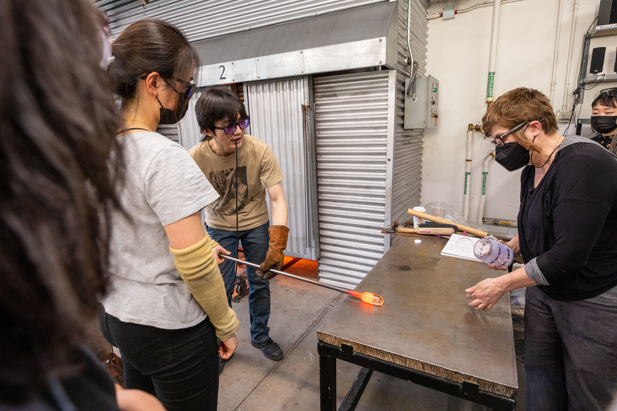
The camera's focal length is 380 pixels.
How far into the scene is the brown leather glove, counting from the camera in feet?
Answer: 5.5 ft
Tell me: the metal conduit pipe near (467, 172) or the yellow kevlar arm sleeve near (206, 285), which is nearer the camera?
Answer: The yellow kevlar arm sleeve
What distance separates the black-framed glasses near (179, 80) from the camera in feet?
Answer: 3.5 ft
need distance the brown leather glove near (274, 251) to the metal conduit pipe near (467, 172)
In feet, please.
Answer: 6.2 ft
depth from camera for the surface at (3, 263)
In feet, please.
Answer: 1.7 ft
What's the distance between the black-framed glasses near (179, 80) and the yellow kevlar arm sleeve near (206, 285) in feet?
Answer: 1.9 ft
Find which of the surface at (436, 36) and the surface at (49, 341) lies farther from the camera.
Answer: The surface at (436, 36)
Under 20 ft from the camera, the surface at (355, 265)?
Answer: Yes
